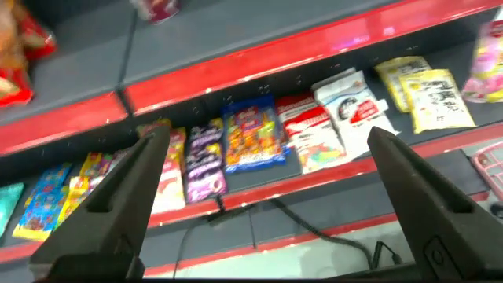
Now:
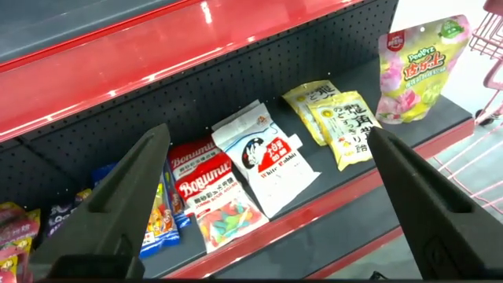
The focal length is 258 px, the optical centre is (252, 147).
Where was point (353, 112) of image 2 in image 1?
[440, 87]
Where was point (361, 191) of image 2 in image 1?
[432, 153]
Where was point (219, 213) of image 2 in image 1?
[315, 148]
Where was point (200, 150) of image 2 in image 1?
[302, 101]
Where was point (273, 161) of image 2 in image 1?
[363, 117]
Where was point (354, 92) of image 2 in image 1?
[445, 70]
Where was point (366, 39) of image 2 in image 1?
[470, 21]
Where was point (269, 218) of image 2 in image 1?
[352, 159]
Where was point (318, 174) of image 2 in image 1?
[398, 132]
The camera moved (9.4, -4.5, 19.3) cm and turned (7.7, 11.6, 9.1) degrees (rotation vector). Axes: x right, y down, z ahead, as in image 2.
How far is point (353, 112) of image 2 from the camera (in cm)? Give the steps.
In image 1: (440, 87)
Lens distortion: small
With the camera's turn undone = (440, 87) rotated by (-7.7, -11.6, -9.1) degrees = (359, 106)
Disparity in x = 359 - 353 = 6 px, too small to triangulate
Estimated depth ≈ 58.1 cm
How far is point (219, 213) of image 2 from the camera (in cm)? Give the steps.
In image 1: (315, 148)
Lens distortion: small
With the camera's turn undone = (315, 148) rotated by (-7.7, -11.6, -9.1) degrees = (264, 177)
Disparity in x = 264 - 219 = 45 px
Pixels from centre = 264 - 252 = 12 px
Depth = (focal length * move right - pixels from centre * move ahead) / disparity = (258 * 9.4 - 12 * 19.3) / 45 = (2425.2 - 231.6) / 45 = 2193.6 / 45 = 48.7 cm
